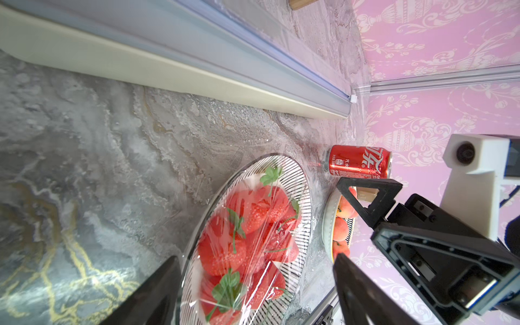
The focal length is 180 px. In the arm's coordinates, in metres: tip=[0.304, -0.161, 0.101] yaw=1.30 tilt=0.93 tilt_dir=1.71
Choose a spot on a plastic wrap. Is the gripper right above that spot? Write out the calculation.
Plastic wrap: at (248, 254)
Where the gripper would land: (174, 214)
Gap right in the picture ≈ 0.042 m
Gap up in the picture ≈ -0.037 m
Picture right, in the arm's axes = (cos(yaw), sin(yaw)) = (cos(1.30), sin(1.30)) = (0.267, 0.964)
Picture up, in the arm's axes = (-sin(yaw), cos(yaw)) = (-0.964, 0.267)
Move = gap right * picture right + gap up * picture up = 0.042 * (0.267, 0.964) + (-0.037) * (-0.964, 0.267) = (0.047, 0.031) m
Target = tip + move = (0.304, -0.161) + (0.047, 0.031) = (0.351, -0.130) m
Distance to move = sqrt(0.047^2 + 0.031^2) = 0.056 m
Lined up (within 0.02 m)? 0.056 >= 0.02, so no
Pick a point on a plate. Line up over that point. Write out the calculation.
Plate: at (269, 314)
Where the gripper would land: (174, 214)
Gap right in the picture ≈ 0.083 m
Gap up in the picture ≈ -0.131 m
Picture right, in the arm's axes = (cos(yaw), sin(yaw)) = (cos(1.30), sin(1.30)) = (0.267, 0.964)
Picture up, in the arm's axes = (-sin(yaw), cos(yaw)) = (-0.964, 0.267)
Move = gap right * picture right + gap up * picture up = 0.083 * (0.267, 0.964) + (-0.131) * (-0.964, 0.267) = (0.148, 0.045) m
Target = tip + move = (0.304, -0.161) + (0.148, 0.045) = (0.452, -0.116) m
Distance to move = sqrt(0.148^2 + 0.045^2) = 0.155 m
Already lined up (within 0.02 m)? 0.155 >= 0.02, so no
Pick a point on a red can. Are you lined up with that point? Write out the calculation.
Red can: at (353, 161)
Where the gripper would land: (174, 214)
Gap right in the picture ≈ 0.338 m
Gap up in the picture ≈ 0.006 m
Picture right, in the arm's axes = (cos(yaw), sin(yaw)) = (cos(1.30), sin(1.30)) = (0.267, 0.964)
Picture up, in the arm's axes = (-sin(yaw), cos(yaw)) = (-0.964, 0.267)
Move = gap right * picture right + gap up * picture up = 0.338 * (0.267, 0.964) + 0.006 * (-0.964, 0.267) = (0.084, 0.327) m
Target = tip + move = (0.304, -0.161) + (0.084, 0.327) = (0.388, 0.166) m
Distance to move = sqrt(0.084^2 + 0.327^2) = 0.338 m
Lined up (within 0.02 m)? 0.338 >= 0.02, so no
